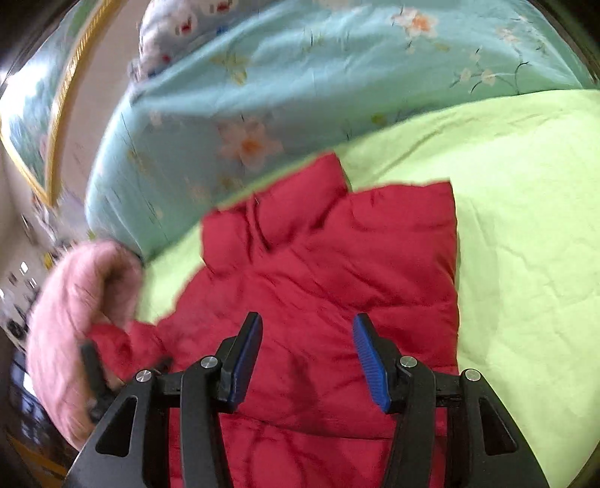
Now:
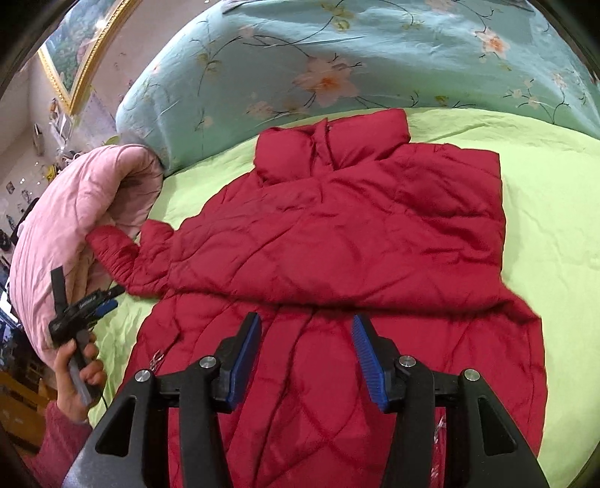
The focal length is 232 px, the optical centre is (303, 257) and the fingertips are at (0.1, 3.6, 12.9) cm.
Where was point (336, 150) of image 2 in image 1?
[266, 230]
